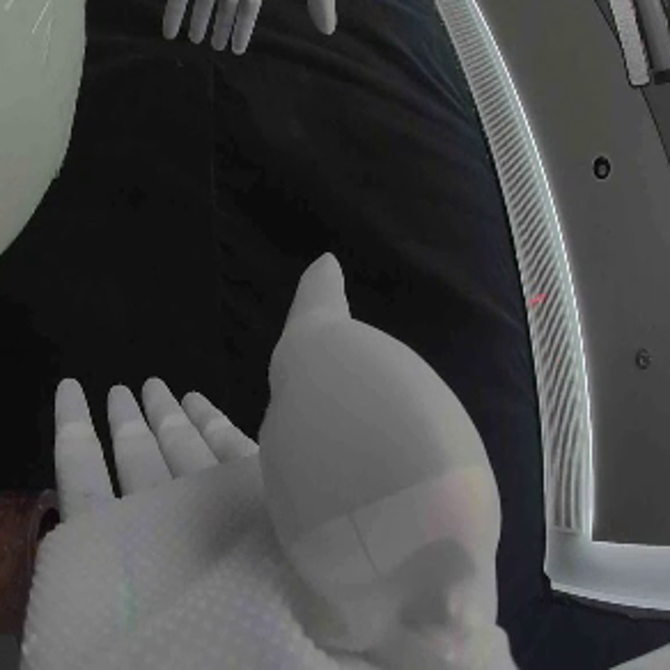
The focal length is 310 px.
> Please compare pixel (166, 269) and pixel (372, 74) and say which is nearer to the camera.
pixel (166, 269)
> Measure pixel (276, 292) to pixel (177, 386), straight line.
roughly 27.0 centimetres
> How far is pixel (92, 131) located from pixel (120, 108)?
roughly 7.9 centimetres
